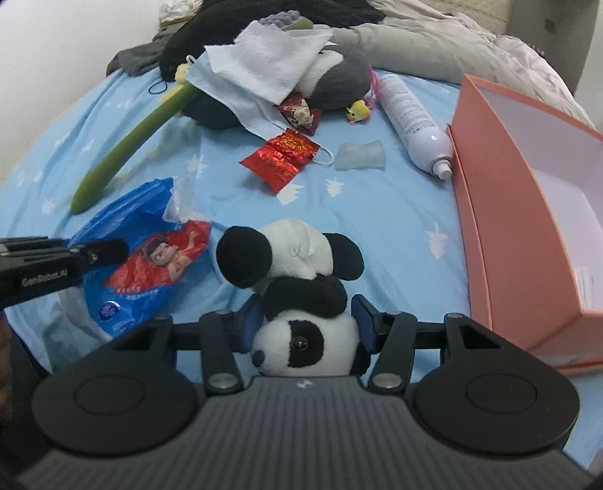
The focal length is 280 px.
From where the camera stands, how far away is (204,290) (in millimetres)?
225

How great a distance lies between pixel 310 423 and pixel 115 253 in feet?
0.622

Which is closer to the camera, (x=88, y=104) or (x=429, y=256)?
(x=429, y=256)

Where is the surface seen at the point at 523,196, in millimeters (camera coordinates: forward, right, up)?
(155, 155, 26)

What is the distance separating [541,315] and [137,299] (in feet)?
0.891

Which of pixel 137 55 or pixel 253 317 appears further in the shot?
pixel 137 55

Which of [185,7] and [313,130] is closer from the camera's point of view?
[313,130]

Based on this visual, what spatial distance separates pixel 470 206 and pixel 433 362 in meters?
0.162

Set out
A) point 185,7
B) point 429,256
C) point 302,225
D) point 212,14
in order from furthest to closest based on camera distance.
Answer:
point 185,7 → point 212,14 → point 429,256 → point 302,225

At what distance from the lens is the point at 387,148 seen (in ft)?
1.175

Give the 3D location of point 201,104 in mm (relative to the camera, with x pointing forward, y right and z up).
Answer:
(334, -144, 175)

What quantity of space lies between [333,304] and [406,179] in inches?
9.79

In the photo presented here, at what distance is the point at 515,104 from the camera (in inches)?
11.16

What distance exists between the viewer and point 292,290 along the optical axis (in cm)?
12.1

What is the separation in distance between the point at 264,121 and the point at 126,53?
0.871 m

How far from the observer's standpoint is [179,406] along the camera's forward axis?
0.045 m

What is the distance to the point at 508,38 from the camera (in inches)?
30.06

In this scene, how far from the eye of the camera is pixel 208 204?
289mm

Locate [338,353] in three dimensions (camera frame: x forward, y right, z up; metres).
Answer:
(0.110, 0.014, -0.051)

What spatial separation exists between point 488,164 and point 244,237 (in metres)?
0.230

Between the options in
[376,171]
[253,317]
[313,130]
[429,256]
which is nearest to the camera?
[253,317]

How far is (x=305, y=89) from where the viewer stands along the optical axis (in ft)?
1.181

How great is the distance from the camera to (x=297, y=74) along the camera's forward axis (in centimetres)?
34.0
